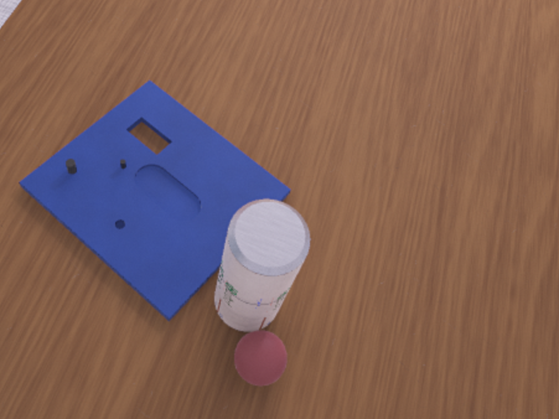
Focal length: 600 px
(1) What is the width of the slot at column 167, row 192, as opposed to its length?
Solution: approximately 3 centimetres
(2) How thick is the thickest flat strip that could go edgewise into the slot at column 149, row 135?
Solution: approximately 2 centimetres
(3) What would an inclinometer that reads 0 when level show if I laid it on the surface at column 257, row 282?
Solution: approximately 90°
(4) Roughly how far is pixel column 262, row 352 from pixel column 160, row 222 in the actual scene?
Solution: approximately 14 centimetres
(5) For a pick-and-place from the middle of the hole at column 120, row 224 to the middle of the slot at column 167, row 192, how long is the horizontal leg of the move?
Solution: approximately 5 centimetres
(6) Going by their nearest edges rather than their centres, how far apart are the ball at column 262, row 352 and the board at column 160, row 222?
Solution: approximately 5 centimetres
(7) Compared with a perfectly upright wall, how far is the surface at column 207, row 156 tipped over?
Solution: approximately 90°
